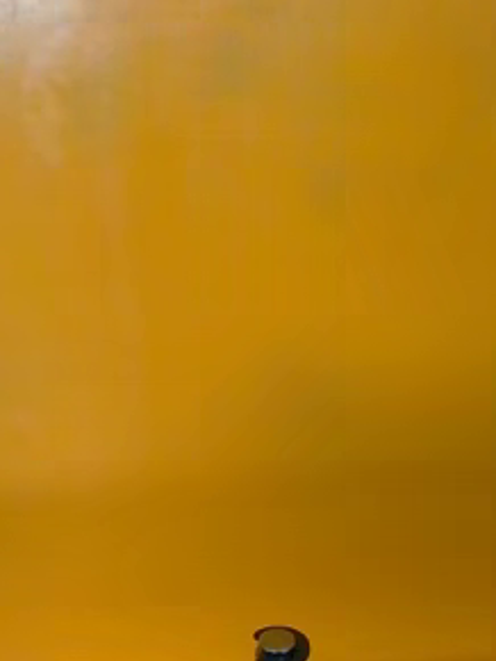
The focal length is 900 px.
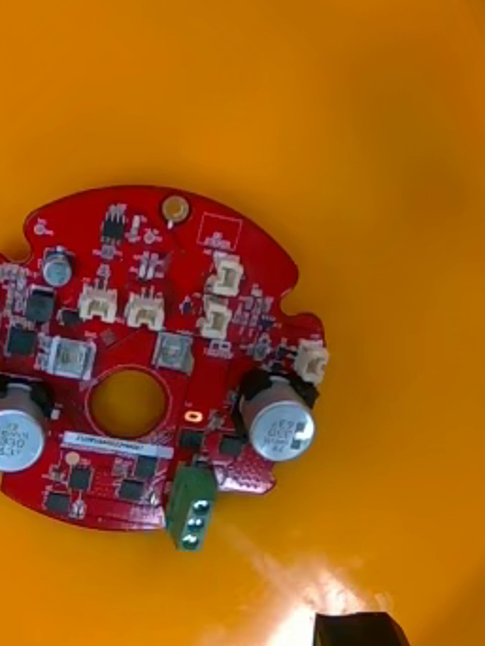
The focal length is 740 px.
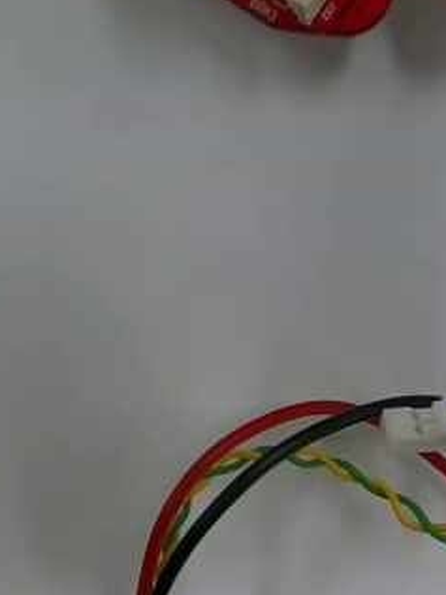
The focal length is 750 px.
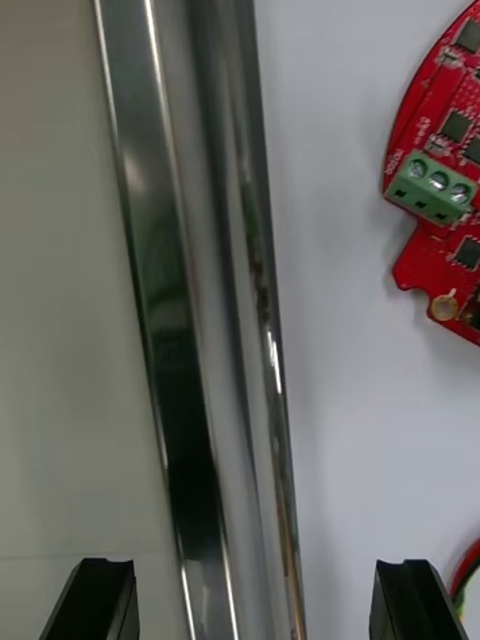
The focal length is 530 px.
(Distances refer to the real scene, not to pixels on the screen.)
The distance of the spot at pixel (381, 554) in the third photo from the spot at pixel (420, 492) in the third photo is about 12 millimetres.
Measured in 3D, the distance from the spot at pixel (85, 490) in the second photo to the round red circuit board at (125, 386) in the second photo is 29 millimetres.
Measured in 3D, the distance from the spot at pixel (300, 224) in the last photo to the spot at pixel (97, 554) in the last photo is 105 millimetres.
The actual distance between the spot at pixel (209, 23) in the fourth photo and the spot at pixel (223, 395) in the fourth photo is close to 75 millimetres.
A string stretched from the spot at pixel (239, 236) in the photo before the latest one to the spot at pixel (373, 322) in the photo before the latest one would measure 23 millimetres.
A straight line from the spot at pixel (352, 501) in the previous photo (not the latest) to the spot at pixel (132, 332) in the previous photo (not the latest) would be 42 millimetres long.
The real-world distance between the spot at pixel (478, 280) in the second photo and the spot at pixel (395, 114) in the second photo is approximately 50 millimetres.
